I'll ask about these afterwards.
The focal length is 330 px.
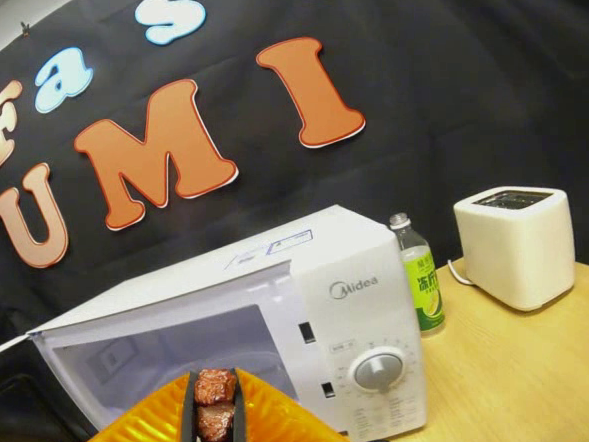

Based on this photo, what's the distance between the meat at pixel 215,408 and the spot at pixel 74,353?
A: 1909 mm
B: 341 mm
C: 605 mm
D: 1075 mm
B: 341 mm
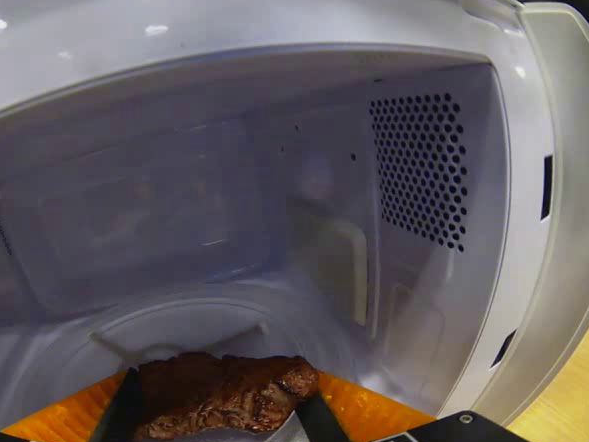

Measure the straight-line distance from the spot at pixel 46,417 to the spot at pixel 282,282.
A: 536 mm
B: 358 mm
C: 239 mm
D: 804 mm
C: 239 mm
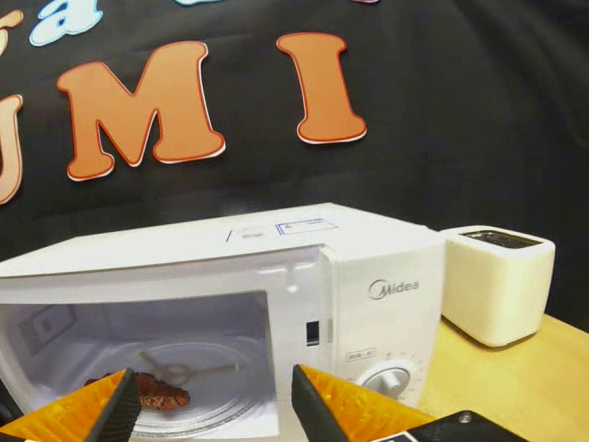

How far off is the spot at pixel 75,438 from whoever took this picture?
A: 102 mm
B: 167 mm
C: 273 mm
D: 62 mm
D: 62 mm
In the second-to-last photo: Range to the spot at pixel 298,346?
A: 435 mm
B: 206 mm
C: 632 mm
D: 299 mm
B: 206 mm
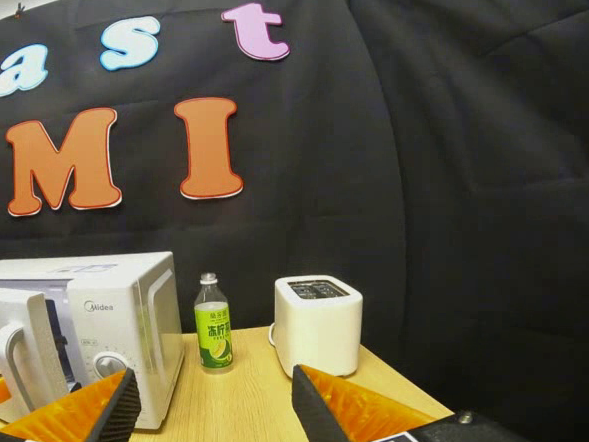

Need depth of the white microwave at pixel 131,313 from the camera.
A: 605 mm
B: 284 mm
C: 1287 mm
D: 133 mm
B: 284 mm
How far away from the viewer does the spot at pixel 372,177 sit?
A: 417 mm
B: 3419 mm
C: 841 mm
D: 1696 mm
C: 841 mm
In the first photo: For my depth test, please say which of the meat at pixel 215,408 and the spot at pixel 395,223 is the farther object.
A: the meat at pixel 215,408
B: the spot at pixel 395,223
B: the spot at pixel 395,223
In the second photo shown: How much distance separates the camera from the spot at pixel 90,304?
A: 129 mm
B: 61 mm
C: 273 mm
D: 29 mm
C: 273 mm
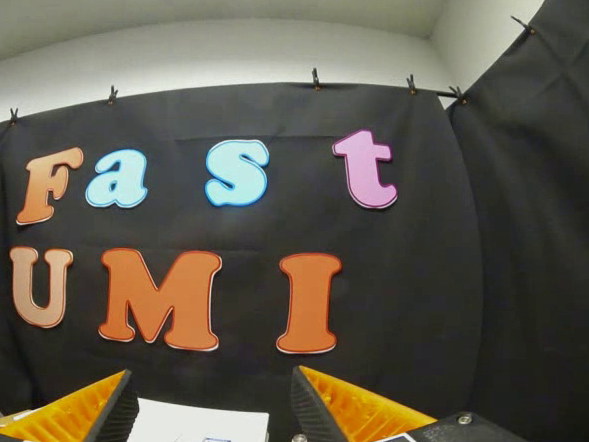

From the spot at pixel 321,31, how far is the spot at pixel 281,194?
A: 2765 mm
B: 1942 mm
B: 1942 mm
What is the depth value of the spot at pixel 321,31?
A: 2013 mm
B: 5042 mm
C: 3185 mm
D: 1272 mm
A: 2013 mm
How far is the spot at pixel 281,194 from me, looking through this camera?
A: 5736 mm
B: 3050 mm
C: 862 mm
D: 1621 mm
C: 862 mm
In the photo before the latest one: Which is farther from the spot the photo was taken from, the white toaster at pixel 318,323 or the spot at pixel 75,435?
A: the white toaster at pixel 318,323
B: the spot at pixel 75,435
A: the white toaster at pixel 318,323
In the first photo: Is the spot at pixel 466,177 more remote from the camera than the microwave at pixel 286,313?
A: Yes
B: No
A: Yes
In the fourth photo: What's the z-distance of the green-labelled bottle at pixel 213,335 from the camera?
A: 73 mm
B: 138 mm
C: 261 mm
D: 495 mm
D: 495 mm
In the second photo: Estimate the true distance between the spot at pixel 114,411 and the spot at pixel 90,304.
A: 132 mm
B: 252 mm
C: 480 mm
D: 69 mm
B: 252 mm
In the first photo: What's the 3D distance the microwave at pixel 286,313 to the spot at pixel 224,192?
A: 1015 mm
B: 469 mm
B: 469 mm
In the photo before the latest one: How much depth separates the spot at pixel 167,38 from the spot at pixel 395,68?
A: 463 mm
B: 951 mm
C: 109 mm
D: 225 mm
C: 109 mm
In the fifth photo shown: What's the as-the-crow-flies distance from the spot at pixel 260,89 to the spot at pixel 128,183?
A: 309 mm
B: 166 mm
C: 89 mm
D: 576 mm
D: 576 mm
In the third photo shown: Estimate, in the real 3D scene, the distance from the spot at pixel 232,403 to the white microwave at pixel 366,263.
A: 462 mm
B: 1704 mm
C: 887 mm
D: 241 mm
D: 241 mm
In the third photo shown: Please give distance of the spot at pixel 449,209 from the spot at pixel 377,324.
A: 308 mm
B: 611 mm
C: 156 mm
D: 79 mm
B: 611 mm
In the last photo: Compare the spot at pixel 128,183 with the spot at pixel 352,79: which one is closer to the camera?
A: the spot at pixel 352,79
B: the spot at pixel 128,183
B: the spot at pixel 128,183
